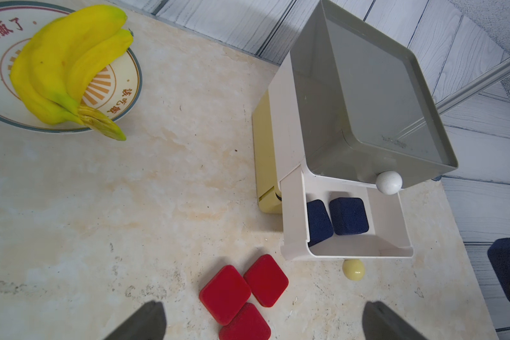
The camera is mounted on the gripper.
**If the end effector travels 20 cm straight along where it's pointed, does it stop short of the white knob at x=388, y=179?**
no

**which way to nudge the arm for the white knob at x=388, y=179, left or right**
right

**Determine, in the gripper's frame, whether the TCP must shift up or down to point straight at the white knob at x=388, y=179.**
down

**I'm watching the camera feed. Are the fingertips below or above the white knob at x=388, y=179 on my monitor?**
below

